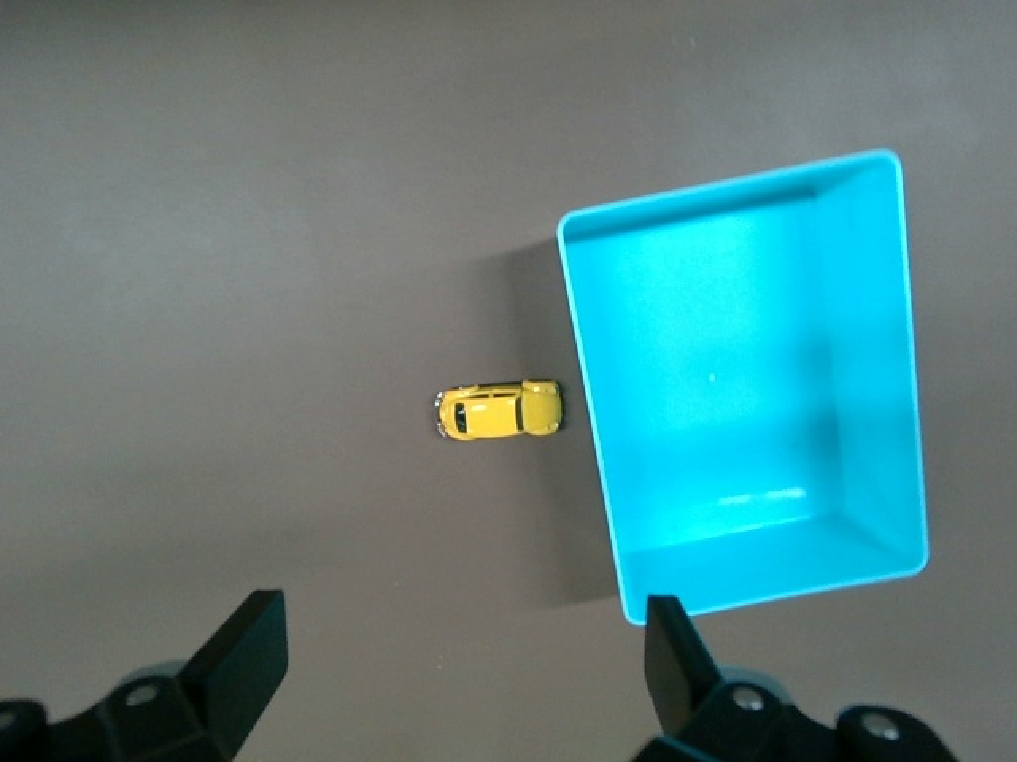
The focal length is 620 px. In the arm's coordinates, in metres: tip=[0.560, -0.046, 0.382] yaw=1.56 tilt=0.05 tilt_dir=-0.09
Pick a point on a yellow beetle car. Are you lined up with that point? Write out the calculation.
Yellow beetle car: at (499, 410)
Going straight down, the gripper lands at: (497, 378)
Gap right in the image ≈ 0.002 m
Gap up in the image ≈ -0.022 m
Image right, in the arm's axes = (cos(yaw), sin(yaw)) = (cos(1.56), sin(1.56)) = (0.011, 1.000)
Image up, in the arm's axes = (-sin(yaw), cos(yaw)) = (-1.000, 0.011)
Move = gap right × image right + gap up × image up = 0.002 × (0.011, 1.000) + (-0.022) × (-1.000, 0.011) = (0.022, 0.002) m
Target = tip + move = (0.560, -0.046) + (0.022, 0.002) = (0.582, -0.044) m
Distance to move = √(0.022² + 0.002²) = 0.022 m
Lined up (within 0.02 m)? 0.022 ≥ 0.02, so no
